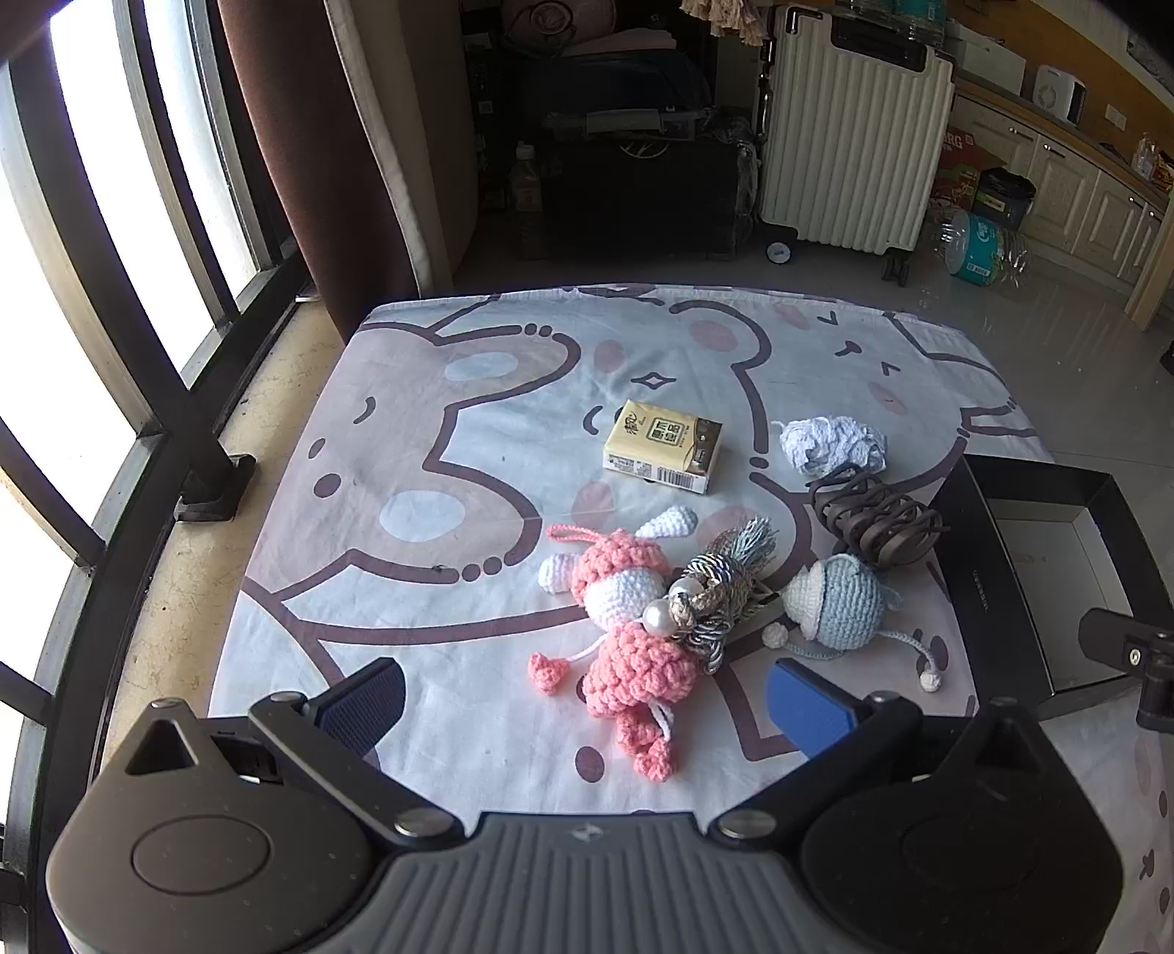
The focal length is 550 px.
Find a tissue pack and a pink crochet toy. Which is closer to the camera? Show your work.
Tissue pack: pixel (664, 444), depth ≈ 36.6 cm
Pink crochet toy: pixel (624, 624), depth ≈ 28.0 cm
Depths: 28.0 < 36.6
Closer: pink crochet toy
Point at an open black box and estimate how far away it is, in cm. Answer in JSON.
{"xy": [984, 579], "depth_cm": 27.8}
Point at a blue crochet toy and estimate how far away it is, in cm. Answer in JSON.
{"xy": [841, 599], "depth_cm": 27.5}
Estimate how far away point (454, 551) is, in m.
0.351
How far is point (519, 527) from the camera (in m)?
0.359
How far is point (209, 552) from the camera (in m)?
0.430
